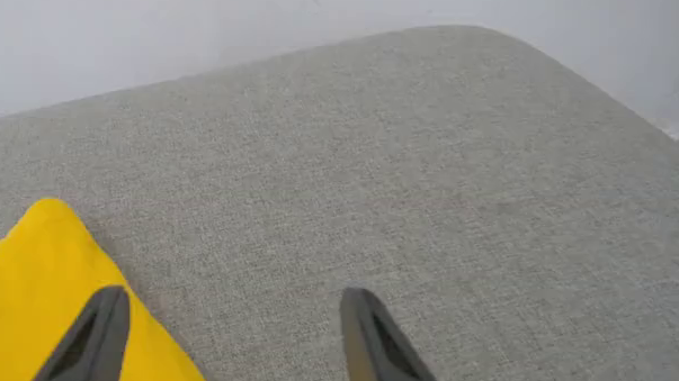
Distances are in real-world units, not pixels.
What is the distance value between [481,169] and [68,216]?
0.213 meters

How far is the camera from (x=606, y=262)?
0.857 ft

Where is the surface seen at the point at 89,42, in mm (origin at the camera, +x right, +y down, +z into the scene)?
(-233, -140, 497)

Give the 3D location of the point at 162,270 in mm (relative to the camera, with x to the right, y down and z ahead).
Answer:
(-80, 36, 242)

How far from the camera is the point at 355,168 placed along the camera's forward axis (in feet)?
1.016

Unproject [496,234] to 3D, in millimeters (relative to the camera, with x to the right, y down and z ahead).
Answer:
(70, 21, 271)

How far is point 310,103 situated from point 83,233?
6.98 inches

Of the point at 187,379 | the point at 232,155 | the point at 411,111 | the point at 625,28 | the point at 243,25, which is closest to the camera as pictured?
the point at 187,379

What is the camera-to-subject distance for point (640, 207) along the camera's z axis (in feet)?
0.963

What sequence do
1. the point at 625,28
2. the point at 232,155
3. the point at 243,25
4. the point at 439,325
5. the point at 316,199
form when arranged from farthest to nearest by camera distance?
1. the point at 625,28
2. the point at 243,25
3. the point at 232,155
4. the point at 316,199
5. the point at 439,325

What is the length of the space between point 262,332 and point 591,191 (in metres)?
0.183

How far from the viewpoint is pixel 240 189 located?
0.293m

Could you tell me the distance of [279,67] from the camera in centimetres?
42.6

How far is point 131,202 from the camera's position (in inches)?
11.10

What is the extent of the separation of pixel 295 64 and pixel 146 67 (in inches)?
7.27

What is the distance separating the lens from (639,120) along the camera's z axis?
372 millimetres

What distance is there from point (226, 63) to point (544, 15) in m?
0.344

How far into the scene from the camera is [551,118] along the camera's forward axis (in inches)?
14.17

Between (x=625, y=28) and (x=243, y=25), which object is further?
(x=625, y=28)

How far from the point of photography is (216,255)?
0.252 meters

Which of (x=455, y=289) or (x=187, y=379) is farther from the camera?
(x=455, y=289)

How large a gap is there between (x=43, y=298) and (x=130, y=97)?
0.220 metres
